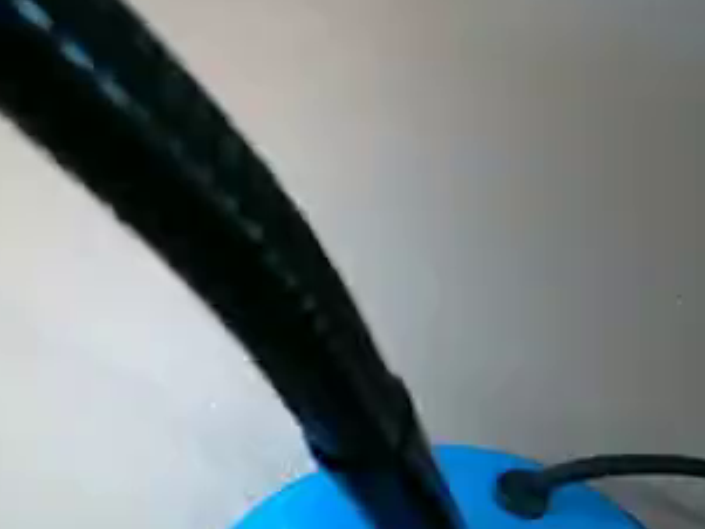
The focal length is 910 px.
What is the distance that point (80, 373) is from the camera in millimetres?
269

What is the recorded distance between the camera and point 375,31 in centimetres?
30.0

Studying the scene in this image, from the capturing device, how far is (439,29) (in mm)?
294

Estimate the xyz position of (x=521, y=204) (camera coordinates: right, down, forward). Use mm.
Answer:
(48, -17, 256)

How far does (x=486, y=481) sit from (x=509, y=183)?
0.09 meters

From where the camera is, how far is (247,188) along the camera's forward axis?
0.07 meters

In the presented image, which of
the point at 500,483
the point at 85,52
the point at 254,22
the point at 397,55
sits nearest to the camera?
the point at 85,52

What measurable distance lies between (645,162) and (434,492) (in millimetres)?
174

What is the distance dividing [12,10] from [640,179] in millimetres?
222

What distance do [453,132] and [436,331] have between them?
0.07 m

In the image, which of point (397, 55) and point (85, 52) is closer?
point (85, 52)

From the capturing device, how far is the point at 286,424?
245mm

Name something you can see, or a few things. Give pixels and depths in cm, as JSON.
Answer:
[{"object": "black gooseneck", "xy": [211, 202], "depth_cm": 6.3}]

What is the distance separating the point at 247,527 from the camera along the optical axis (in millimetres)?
220

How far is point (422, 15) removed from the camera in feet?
0.98

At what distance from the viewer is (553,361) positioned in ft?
0.76

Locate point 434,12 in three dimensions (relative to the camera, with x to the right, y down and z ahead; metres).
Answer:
(0.027, -0.083, 0.298)

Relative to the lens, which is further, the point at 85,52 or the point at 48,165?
the point at 48,165
